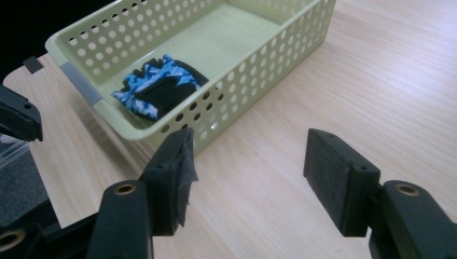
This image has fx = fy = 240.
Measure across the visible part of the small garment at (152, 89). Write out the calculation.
Actual size ≈ 9.5 cm
Edges: (127, 108), (187, 63)
Size in pixels = √((187 - 127)² + (108 - 63)²) = 75 px
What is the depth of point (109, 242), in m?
0.048
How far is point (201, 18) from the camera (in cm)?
38.8
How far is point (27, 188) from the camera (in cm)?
99.8
